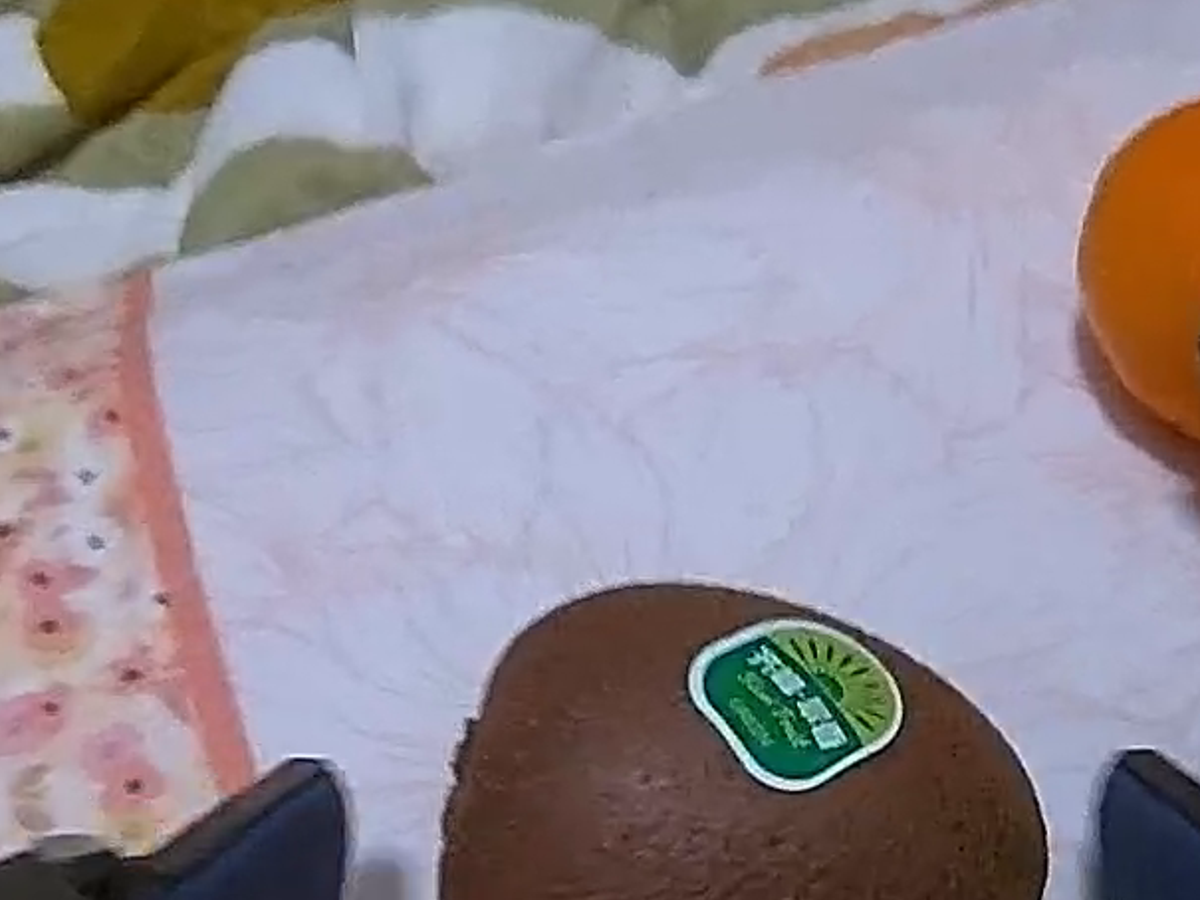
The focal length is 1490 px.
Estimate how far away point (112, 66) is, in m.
0.556
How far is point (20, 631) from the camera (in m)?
0.191
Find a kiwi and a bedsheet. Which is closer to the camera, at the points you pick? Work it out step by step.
Kiwi: at (730, 841), depth ≈ 13.5 cm
Bedsheet: at (764, 339), depth ≈ 22.6 cm
Compare the depths: 13.5 < 22.6
Closer to the camera: kiwi
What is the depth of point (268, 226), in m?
0.447
